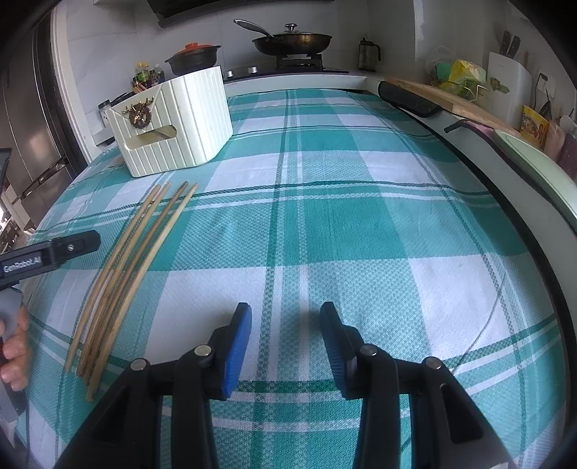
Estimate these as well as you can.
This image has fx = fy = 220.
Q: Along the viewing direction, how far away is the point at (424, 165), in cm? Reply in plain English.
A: The depth of the point at (424, 165) is 22.8cm.
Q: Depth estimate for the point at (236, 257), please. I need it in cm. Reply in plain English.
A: The distance between the lens and the point at (236, 257) is 16.0cm.
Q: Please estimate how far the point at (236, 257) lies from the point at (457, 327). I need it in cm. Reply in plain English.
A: The estimated distance from the point at (457, 327) to the point at (236, 257) is 16.3cm.
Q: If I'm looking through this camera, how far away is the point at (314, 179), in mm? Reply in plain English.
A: The point at (314, 179) has a depth from the camera of 217mm.
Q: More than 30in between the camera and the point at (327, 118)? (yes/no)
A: No
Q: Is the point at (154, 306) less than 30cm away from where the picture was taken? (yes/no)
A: Yes
